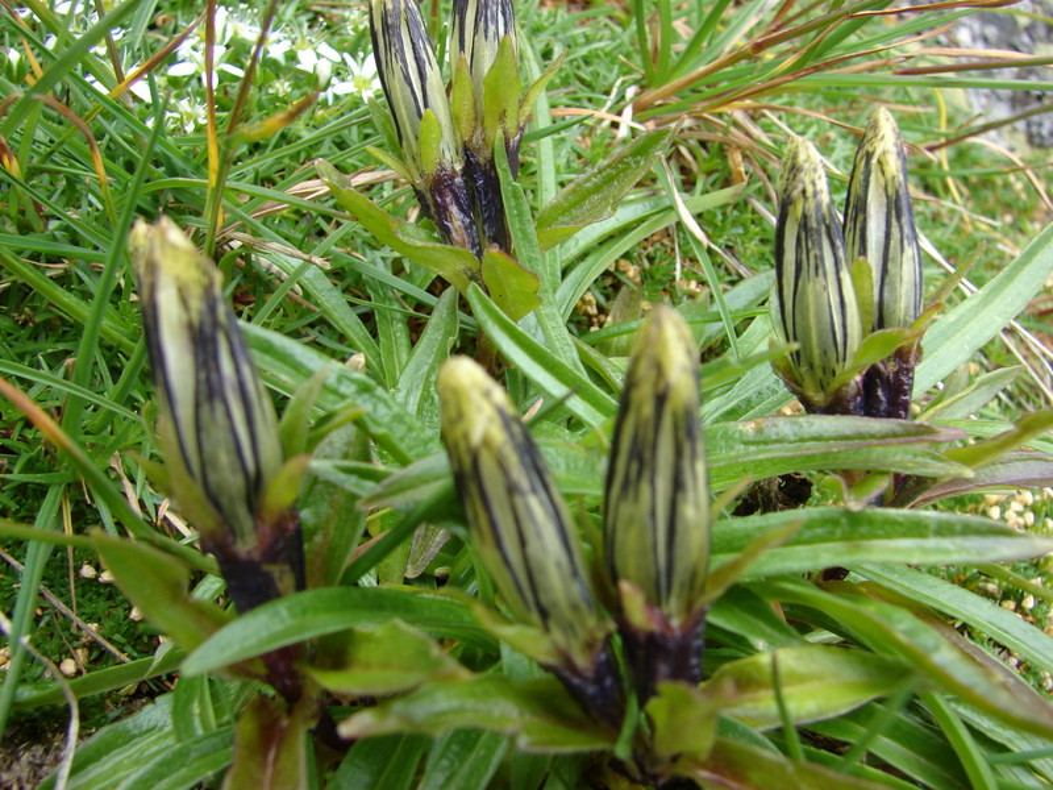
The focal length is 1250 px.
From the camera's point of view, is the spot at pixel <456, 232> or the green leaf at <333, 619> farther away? the spot at pixel <456, 232>
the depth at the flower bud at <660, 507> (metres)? approx. 0.124 m
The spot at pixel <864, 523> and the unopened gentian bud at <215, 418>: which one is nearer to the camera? the unopened gentian bud at <215, 418>
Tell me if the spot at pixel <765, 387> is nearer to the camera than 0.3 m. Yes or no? yes
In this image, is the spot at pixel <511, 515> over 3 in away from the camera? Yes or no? yes
